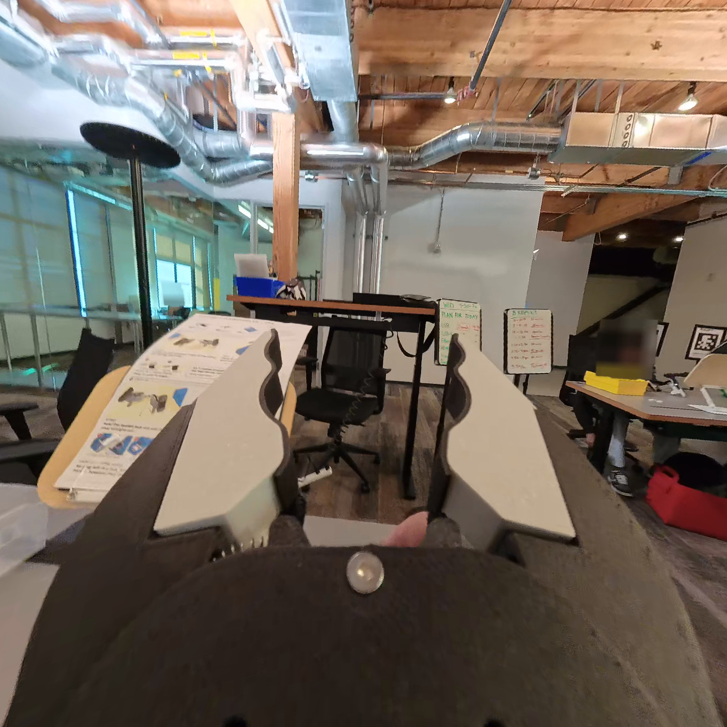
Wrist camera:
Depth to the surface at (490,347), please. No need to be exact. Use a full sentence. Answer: The surface at (490,347) lies at roughly 4.5 m from the camera.
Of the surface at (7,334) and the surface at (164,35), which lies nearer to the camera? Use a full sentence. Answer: In this photo, of the surface at (7,334) and the surface at (164,35), the one closer to the camera is the surface at (164,35).
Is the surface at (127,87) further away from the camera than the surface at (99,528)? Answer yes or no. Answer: yes
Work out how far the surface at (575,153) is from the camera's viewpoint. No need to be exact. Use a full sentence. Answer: Measured from the camera, the surface at (575,153) is 2.7 m away.
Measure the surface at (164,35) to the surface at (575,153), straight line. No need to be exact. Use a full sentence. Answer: In the real scene, the surface at (164,35) and the surface at (575,153) are separated by 3.4 m, point to point.
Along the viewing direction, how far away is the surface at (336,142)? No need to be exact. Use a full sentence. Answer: The range from the camera to the surface at (336,142) is 2.8 m.
